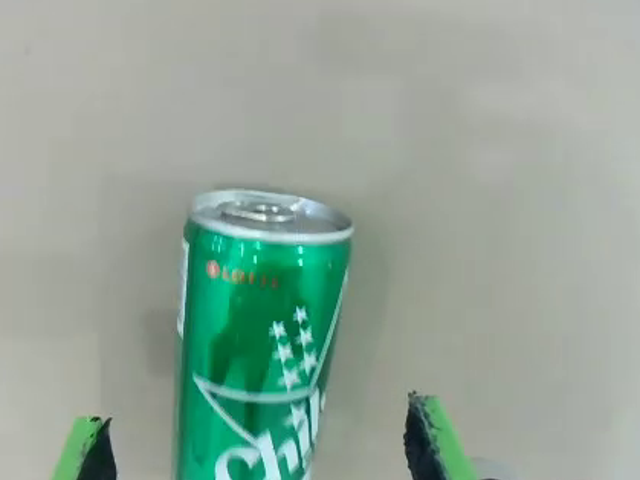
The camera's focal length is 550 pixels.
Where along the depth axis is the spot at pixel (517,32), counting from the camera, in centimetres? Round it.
18 centimetres
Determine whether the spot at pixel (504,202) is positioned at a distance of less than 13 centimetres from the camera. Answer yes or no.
no
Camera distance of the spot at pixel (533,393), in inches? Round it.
9 inches
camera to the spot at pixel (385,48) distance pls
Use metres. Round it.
0.18 metres
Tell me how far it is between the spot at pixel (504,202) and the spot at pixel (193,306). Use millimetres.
119 millimetres
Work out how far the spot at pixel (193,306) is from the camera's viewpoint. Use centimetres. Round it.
15 centimetres
